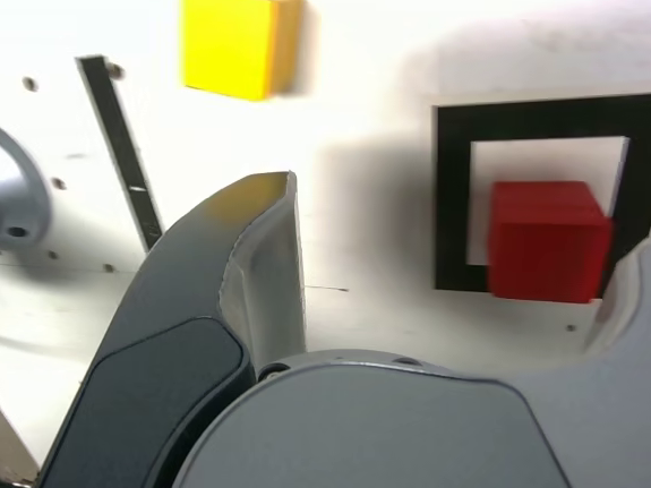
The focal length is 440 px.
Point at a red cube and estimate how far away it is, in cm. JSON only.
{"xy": [549, 233], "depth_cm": 17.8}
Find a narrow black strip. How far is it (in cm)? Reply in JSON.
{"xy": [102, 92], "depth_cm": 25.2}
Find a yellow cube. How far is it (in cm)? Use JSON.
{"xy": [240, 35], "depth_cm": 17.4}
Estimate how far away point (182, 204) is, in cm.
27.6
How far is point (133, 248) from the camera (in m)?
0.309
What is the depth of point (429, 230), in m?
0.236
